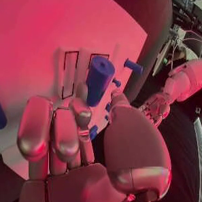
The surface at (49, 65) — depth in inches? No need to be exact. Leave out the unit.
4
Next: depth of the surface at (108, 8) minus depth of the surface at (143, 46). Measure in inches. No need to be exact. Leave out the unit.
-7
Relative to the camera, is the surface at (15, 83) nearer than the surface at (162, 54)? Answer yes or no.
yes
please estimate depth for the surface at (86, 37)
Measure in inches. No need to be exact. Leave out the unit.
4
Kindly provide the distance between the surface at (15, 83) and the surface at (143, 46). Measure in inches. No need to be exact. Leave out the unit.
14
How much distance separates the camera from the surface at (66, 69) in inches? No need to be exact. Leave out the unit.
4
